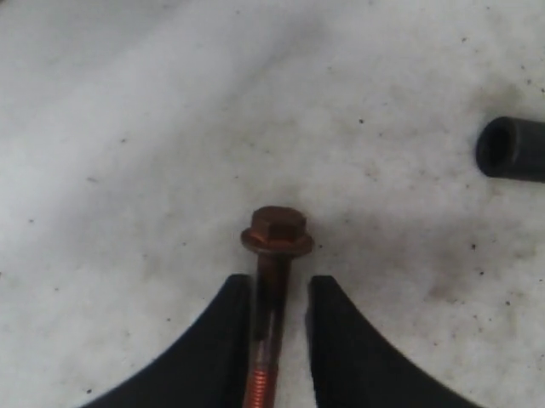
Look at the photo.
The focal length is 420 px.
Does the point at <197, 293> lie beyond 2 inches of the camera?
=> Yes
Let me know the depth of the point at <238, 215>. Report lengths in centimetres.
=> 12.6
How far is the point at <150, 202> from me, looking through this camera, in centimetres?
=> 12.2
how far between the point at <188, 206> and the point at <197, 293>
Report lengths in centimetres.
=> 2.7
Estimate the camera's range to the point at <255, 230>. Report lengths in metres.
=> 0.116
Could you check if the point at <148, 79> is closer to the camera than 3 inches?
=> No
